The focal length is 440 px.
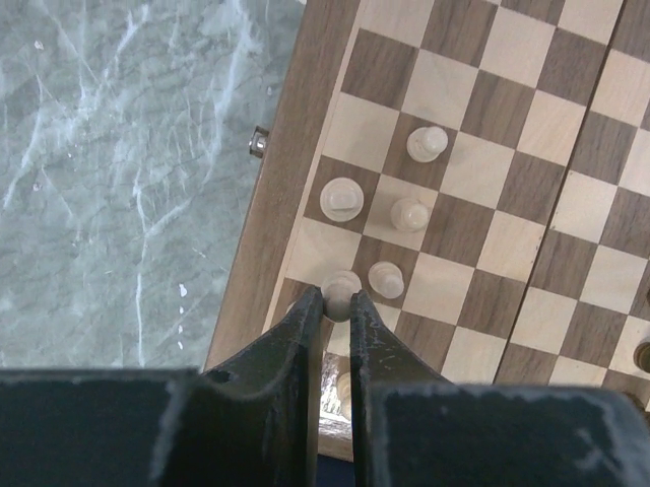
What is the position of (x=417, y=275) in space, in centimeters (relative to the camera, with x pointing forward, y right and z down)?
(21.5, 4.6, 1.6)

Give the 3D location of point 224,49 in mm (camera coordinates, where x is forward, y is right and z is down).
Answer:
(228, -51, -99)

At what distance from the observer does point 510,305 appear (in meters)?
0.216

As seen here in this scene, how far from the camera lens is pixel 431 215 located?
0.212 m

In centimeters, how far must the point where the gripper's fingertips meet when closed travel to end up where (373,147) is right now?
8.9

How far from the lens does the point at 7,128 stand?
23.2 cm

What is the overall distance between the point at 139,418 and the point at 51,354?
0.254 meters

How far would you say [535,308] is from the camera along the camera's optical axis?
21.7 centimetres

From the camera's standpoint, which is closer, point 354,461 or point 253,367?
point 354,461

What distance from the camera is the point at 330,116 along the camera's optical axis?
0.207 m

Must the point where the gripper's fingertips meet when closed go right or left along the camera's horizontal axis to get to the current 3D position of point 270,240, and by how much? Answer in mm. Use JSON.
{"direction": "left", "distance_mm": 31}

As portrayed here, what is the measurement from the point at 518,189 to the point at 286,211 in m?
0.114

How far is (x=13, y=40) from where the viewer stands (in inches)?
8.96

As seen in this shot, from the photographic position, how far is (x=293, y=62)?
0.205 metres

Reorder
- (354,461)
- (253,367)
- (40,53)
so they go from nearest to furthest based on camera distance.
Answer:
(354,461)
(253,367)
(40,53)

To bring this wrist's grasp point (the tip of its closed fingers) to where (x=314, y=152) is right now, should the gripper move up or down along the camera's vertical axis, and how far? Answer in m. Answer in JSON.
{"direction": "up", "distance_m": 0.061}

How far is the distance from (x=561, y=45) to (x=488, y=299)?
5.08 inches

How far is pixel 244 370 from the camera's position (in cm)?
8.1

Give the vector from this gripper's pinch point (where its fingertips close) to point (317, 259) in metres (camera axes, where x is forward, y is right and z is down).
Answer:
(0.065, -0.009, -0.011)

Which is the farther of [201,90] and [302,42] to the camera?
[201,90]

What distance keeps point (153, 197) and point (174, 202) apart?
11 millimetres

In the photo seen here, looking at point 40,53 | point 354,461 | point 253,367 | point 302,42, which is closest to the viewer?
point 354,461

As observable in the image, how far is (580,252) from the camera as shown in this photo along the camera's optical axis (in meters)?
0.214

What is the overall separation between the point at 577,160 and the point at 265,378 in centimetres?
20.0

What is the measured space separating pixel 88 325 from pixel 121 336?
1.8 cm

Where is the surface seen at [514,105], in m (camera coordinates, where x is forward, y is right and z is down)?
(0.206, 0.092, -0.067)

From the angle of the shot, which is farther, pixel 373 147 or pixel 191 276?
pixel 191 276
